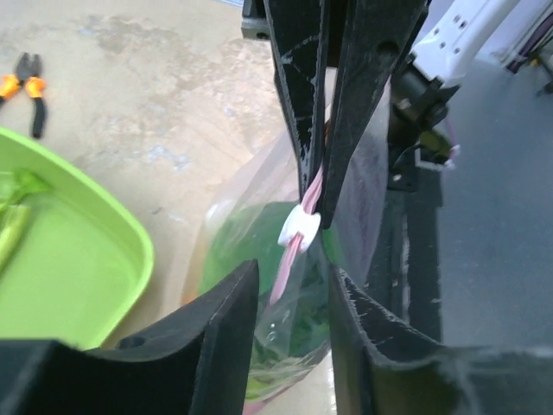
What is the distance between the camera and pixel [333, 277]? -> about 123 mm
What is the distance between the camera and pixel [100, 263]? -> about 441 mm
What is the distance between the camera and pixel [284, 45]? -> about 123 mm
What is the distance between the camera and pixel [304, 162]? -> about 147 mm
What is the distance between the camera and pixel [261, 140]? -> about 557 mm
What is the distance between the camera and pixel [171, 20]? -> about 645 mm
